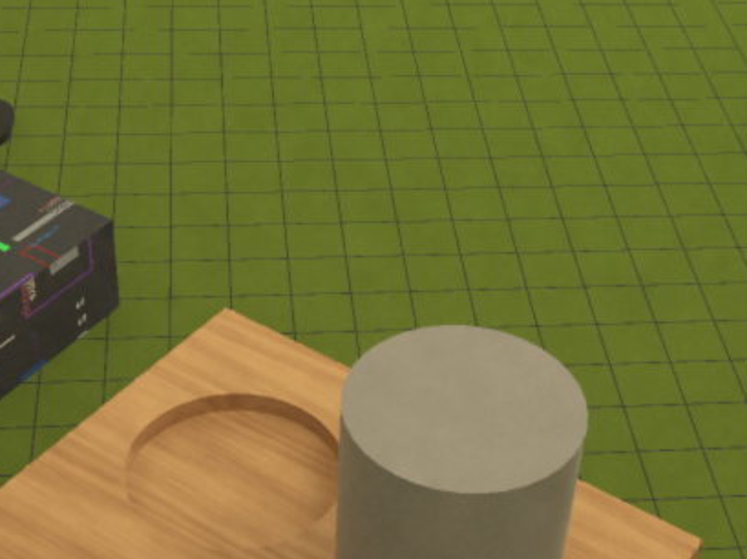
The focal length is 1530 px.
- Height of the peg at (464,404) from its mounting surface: 57 millimeters
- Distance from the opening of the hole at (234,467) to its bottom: 6 millimeters
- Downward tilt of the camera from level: 38 degrees
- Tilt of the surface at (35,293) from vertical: 0 degrees
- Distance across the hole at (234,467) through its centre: 52 millimeters
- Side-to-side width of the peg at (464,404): 48 millimeters
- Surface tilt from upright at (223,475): 90 degrees
